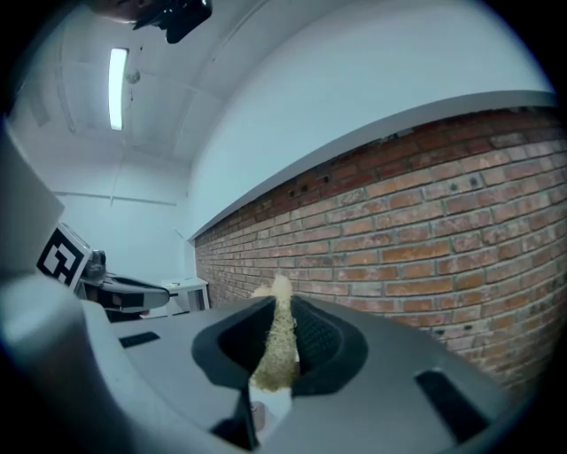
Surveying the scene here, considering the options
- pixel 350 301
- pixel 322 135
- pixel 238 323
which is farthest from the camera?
pixel 350 301

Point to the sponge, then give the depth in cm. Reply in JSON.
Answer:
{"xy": [278, 332], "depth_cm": 9.3}

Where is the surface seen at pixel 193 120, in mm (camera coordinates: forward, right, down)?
(1426, -1359, -1630)

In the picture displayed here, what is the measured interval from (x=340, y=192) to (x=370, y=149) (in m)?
0.212

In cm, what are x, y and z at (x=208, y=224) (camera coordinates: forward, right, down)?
(126.6, -78.4, -5.2)

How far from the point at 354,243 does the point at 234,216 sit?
3.078 ft

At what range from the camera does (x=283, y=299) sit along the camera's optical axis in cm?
11.0

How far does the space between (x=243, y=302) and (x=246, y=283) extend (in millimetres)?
915

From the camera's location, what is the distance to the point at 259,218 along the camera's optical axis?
84.8 cm

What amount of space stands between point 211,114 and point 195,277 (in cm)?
252.5

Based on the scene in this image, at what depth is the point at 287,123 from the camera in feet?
1.723

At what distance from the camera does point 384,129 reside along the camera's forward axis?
314mm

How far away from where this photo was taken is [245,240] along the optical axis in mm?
940

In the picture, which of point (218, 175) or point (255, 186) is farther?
point (218, 175)

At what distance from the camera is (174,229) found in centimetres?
199.0

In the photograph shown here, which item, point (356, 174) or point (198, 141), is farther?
point (198, 141)

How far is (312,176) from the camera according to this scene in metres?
0.595

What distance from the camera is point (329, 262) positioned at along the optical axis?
1.706 feet
